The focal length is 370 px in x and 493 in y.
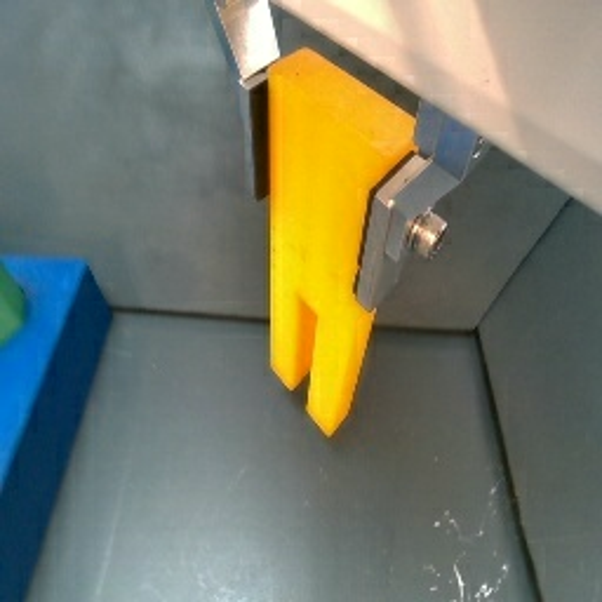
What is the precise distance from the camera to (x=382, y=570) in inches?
8.47

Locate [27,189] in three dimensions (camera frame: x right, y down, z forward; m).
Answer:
(-0.206, -0.066, 0.282)

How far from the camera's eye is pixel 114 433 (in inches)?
9.96

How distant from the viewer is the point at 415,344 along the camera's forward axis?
290 millimetres

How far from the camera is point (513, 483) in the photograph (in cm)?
23.0

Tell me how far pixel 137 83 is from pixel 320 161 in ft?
0.673

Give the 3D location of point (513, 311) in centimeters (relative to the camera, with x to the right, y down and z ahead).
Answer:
(16.1, 0.4, 26.8)

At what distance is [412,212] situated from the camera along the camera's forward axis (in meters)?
0.099

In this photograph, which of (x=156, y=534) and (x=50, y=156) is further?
(x=50, y=156)

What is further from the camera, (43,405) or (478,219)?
(478,219)

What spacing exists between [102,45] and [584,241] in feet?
1.165

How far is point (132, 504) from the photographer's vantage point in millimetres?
231

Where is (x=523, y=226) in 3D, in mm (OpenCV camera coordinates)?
(170, -43, 270)

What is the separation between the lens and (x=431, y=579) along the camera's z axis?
0.213 meters

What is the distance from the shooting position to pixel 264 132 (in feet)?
0.460

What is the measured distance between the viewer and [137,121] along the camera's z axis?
272 mm

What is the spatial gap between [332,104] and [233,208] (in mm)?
170

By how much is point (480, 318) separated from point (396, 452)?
10.7cm

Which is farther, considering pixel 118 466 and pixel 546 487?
pixel 118 466

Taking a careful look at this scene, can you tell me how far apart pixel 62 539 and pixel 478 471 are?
0.870 feet

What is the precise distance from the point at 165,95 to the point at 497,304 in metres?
0.275

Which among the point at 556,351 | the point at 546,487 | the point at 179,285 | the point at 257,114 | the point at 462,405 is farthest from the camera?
the point at 179,285

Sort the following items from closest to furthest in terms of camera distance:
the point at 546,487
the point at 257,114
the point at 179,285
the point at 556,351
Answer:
the point at 257,114, the point at 546,487, the point at 556,351, the point at 179,285
